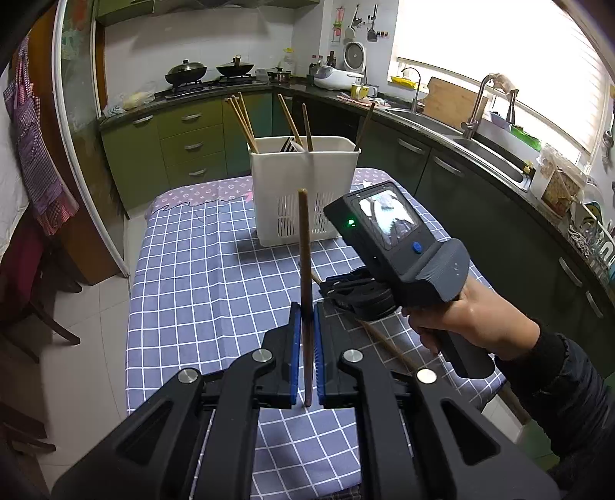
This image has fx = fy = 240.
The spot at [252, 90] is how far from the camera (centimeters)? around 139.1 cm
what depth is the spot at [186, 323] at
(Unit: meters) around 0.270 m
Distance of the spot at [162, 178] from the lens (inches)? around 57.4 in
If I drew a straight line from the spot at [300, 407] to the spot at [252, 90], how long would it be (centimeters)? around 181.9 cm
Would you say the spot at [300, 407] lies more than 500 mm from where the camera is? no
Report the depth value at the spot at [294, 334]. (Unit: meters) around 0.095 m
